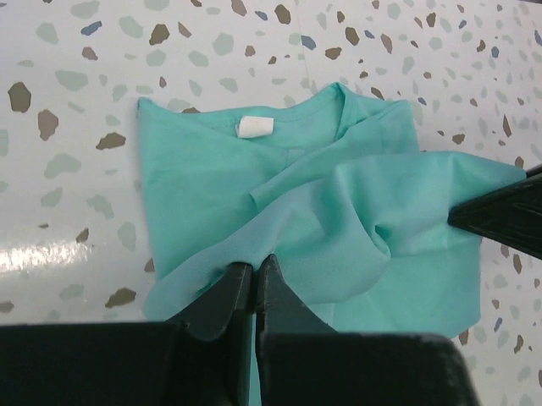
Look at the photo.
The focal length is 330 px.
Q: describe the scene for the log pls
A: A teal piece of fabric, probably a garment, lies partly folded on a speckled surface, with a small white tag near its top edge. Black gripper fingers come in from the bottom, and another black gripper-like tool at the right is holding a raised part of the fabric.
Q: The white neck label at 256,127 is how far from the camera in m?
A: 0.253 m
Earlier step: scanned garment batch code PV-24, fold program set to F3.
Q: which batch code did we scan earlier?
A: The batch code scanned was PV-24.
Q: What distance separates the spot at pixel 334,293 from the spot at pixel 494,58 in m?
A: 0.375 m
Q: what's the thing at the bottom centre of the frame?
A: Those are the black fingers of the gripper, with their tips meeting near the middle.
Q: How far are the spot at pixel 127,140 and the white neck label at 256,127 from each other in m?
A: 0.093 m
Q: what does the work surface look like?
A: It's a white terrazzo-patterned surface with brown, grey-green and blue flecks.
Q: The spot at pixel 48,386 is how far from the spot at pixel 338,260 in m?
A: 0.143 m
